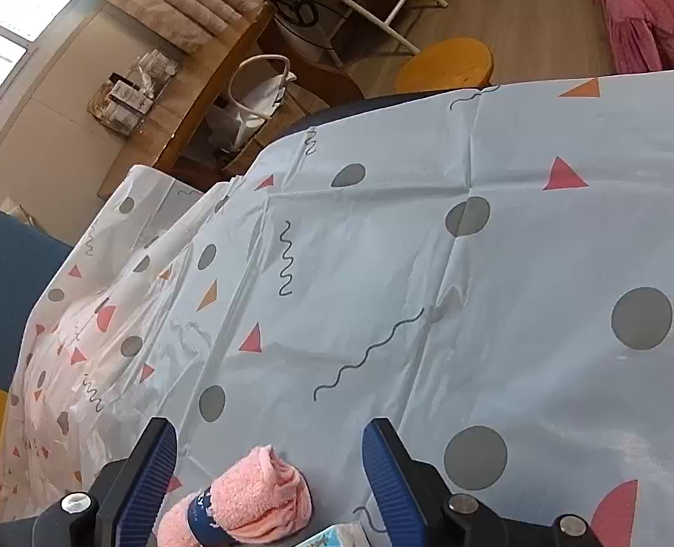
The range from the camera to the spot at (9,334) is 66.8 cm.
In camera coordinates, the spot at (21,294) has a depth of 68.9 cm.
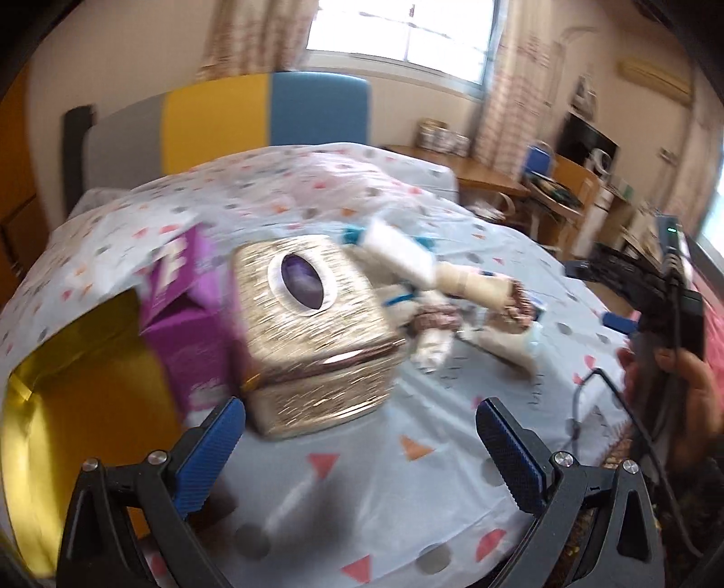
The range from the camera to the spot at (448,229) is 57.3 cm.
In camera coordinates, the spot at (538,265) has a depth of 52.4 cm.
